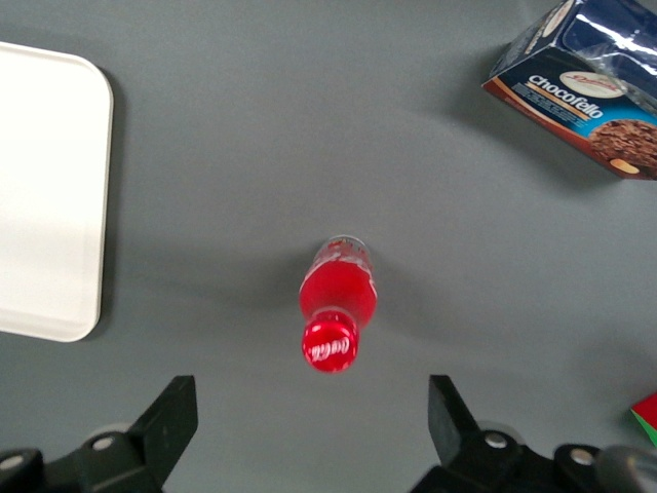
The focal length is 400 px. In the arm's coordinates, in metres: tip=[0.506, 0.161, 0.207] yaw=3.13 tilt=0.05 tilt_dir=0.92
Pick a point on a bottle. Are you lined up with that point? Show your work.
Bottle: pixel (339, 292)
Going straight down, the gripper lands at: (316, 344)
Error right in the picture ≈ 0.010 m
Error up in the picture ≈ 0.012 m
Picture right, in the arm's axes = (cos(yaw), sin(yaw)) = (cos(3.13), sin(3.13)) = (-1.000, 0.012)
Picture up, in the arm's axes = (-sin(yaw), cos(yaw)) = (-0.012, -1.000)
Move = error right × picture right + error up × picture up = 0.010 × (-1.000, 0.012) + 0.012 × (-0.012, -1.000) = (-0.010, -0.012) m
Goal = tip + move = (0.506, 0.161) + (-0.010, -0.012) = (0.496, 0.149) m
Distance to move = √((-0.010)² + (-0.012)²) = 0.016 m
Lined up (within 0.02 m)? 0.016 < 0.02, so yes
